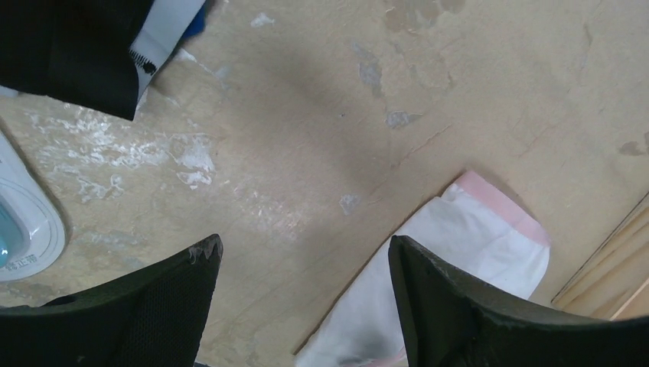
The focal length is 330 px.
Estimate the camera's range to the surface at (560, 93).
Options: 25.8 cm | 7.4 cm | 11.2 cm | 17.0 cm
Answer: 25.8 cm
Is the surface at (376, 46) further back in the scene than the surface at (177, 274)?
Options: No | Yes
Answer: Yes
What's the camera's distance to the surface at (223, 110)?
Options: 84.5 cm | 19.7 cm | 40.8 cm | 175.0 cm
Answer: 19.7 cm
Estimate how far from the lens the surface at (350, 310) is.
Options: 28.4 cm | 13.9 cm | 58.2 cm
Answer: 28.4 cm
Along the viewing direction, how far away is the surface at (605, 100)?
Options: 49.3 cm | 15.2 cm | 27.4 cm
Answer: 27.4 cm
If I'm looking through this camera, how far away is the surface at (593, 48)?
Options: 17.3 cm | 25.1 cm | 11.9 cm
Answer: 25.1 cm
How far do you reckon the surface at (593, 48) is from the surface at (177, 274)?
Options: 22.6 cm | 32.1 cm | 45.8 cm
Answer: 32.1 cm
